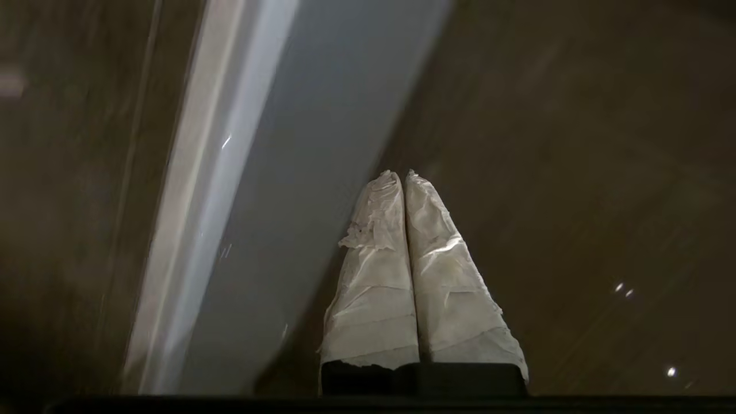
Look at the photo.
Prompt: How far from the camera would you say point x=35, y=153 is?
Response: approx. 50.7 centimetres

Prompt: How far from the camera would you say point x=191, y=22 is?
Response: approx. 39.6 centimetres

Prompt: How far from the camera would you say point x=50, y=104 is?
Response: approx. 47.4 centimetres

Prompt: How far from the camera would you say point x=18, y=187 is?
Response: approx. 53.7 centimetres

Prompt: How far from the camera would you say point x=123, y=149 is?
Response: approx. 46.1 centimetres

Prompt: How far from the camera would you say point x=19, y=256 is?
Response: approx. 57.3 centimetres

